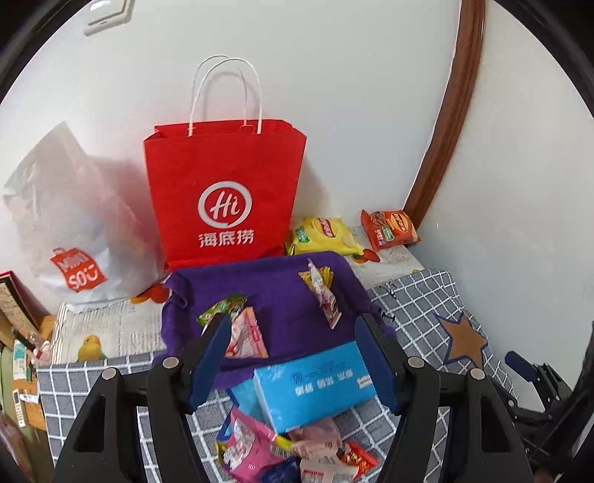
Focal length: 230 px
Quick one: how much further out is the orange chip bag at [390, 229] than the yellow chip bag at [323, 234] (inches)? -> Approximately 3.2 inches.
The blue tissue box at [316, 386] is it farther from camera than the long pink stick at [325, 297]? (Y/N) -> N
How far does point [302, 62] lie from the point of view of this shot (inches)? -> Looks like 11.5 inches.
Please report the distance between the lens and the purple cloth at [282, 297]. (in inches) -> 16.0 inches or so.
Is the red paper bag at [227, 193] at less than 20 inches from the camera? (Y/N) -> Y
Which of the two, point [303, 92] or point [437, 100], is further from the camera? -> Point [437, 100] is farther.
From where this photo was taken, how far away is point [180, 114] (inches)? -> 11.4 inches.
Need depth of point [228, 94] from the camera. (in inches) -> Close to 11.7 inches.
